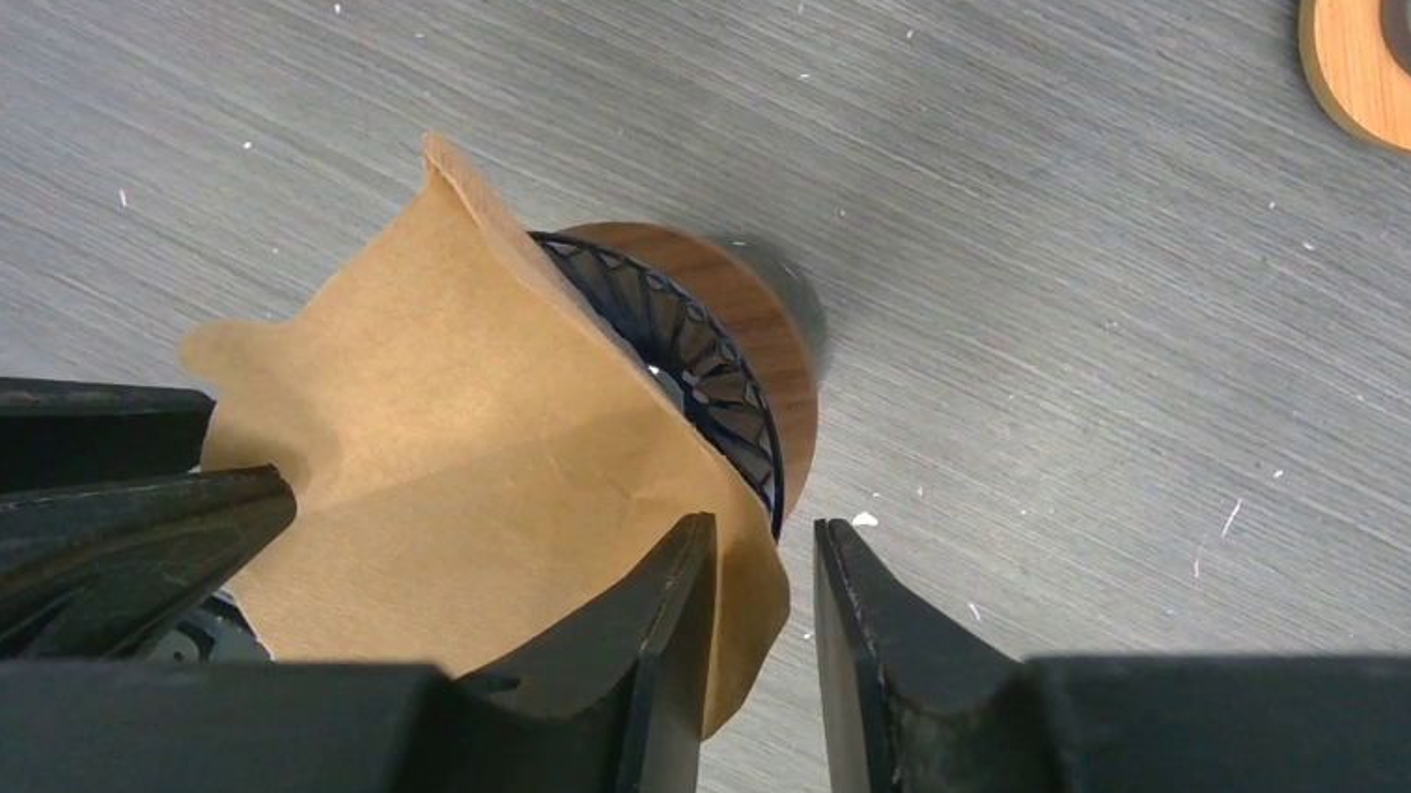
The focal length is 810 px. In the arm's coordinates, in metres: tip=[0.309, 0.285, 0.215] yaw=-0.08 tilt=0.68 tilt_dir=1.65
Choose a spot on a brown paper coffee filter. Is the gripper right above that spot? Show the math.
Brown paper coffee filter: pixel (480, 445)
Going straight down, the gripper lands at: (759, 533)
Offset right in the picture ≈ -0.052 m
Offset up in the picture ≈ 0.017 m
Picture right, in the arm's axes = (cos(yaw), sin(yaw)) = (cos(-0.08), sin(-0.08)) = (0.997, -0.080)
Picture up, in the arm's axes = (-sin(yaw), cos(yaw)) = (0.080, 0.997)
Move = offset right × picture right + offset up × picture up = -0.052 × (0.997, -0.080) + 0.017 × (0.080, 0.997) = (-0.050, 0.021) m
New position = tip + move = (0.309, 0.285) + (-0.050, 0.021) = (0.259, 0.306) m
Length of the move = √((-0.050)² + 0.021²) = 0.054 m
Lined up (within 0.02 m)? 0.054 ≥ 0.02, so no
